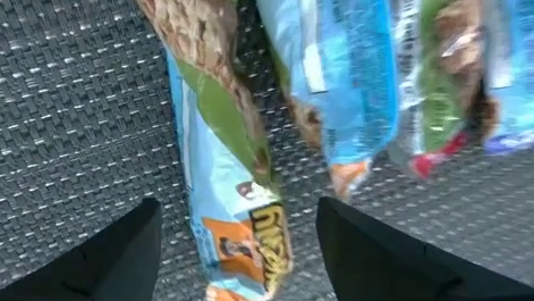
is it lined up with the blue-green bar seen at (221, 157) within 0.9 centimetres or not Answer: Nope
